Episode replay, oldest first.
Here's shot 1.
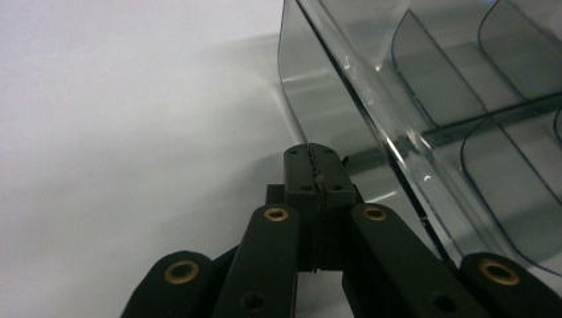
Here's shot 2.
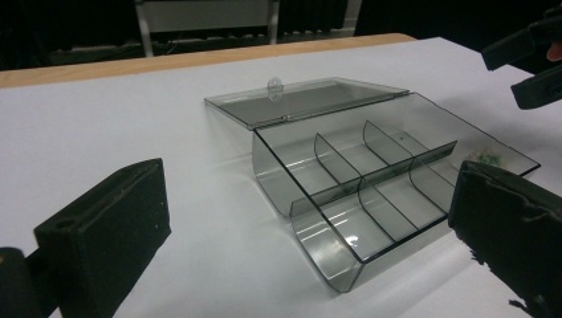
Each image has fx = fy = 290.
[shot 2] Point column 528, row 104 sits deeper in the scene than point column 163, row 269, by 48 mm.
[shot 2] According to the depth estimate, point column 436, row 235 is 180 mm from the camera.
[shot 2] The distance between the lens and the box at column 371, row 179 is 223 mm.
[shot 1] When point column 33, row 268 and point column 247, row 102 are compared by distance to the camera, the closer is point column 33, row 268.
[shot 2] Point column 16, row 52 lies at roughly 1256 mm from the camera.
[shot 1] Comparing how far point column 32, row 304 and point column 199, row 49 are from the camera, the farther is point column 199, row 49.
